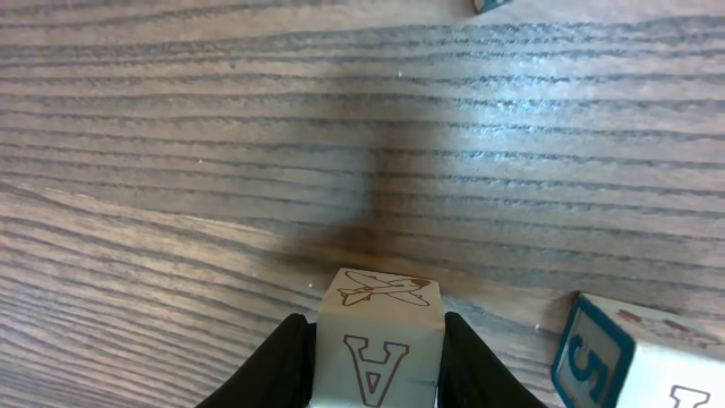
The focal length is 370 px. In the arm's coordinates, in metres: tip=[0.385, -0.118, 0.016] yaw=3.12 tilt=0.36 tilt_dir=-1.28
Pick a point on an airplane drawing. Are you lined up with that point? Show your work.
Airplane drawing: pixel (399, 288)
Going straight down, the gripper lands at: (360, 334)
Gap right in the image: about 0.010 m
Gap up in the image: about 0.009 m
Image right, in the arm's axes = (cos(yaw), sin(yaw)) = (cos(3.12), sin(3.12)) = (-1.000, 0.022)
Image up, in the arm's axes = (-sin(yaw), cos(yaw)) = (-0.022, -1.000)
Move = gap right * image right + gap up * image up = 0.010 * (-1.000, 0.022) + 0.009 * (-0.022, -1.000) = (-0.010, -0.009) m
Target = tip + move = (0.385, -0.118) + (-0.010, -0.009) = (0.375, -0.127) m
Distance to move = sqrt((-0.010)^2 + (-0.009)^2) = 0.013 m
Lined up (within 0.02 m)? 0.013 < 0.02, so yes
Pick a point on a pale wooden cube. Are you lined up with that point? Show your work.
Pale wooden cube: pixel (381, 324)
Going straight down, the gripper lands at: (360, 334)
Gap right in the image: about 0.007 m
Gap up in the image: about 0.008 m
Image right, in the arm's axes = (cos(yaw), sin(yaw)) = (cos(3.12), sin(3.12)) = (-1.000, 0.022)
Image up, in the arm's axes = (-sin(yaw), cos(yaw)) = (-0.022, -1.000)
Move = gap right * image right + gap up * image up = 0.007 * (-1.000, 0.022) + 0.008 * (-0.022, -1.000) = (-0.007, -0.008) m
Target = tip + move = (0.385, -0.118) + (-0.007, -0.008) = (0.378, -0.126) m
Distance to move = sqrt((-0.007)^2 + (-0.008)^2) = 0.011 m
Lined up (within 0.02 m)? 0.011 < 0.02, so yes
